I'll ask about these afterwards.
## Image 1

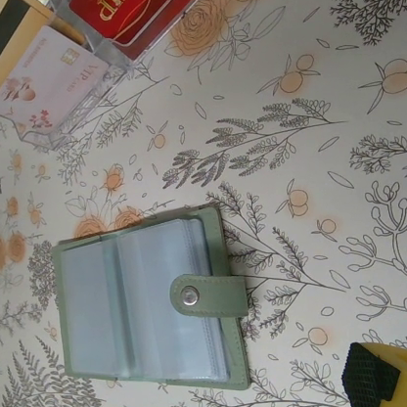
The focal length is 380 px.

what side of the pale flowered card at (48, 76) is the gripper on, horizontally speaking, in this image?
right
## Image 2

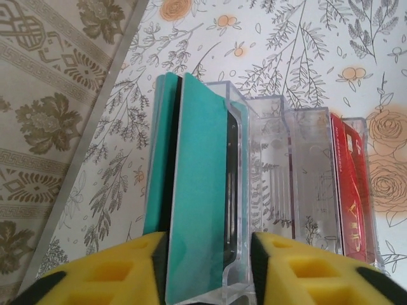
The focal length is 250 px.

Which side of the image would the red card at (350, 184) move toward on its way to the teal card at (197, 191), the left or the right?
left
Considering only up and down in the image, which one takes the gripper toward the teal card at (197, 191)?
up
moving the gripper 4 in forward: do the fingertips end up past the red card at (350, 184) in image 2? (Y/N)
Y
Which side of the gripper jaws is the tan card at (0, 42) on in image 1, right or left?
left
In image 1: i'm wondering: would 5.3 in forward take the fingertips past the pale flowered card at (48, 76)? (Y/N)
N
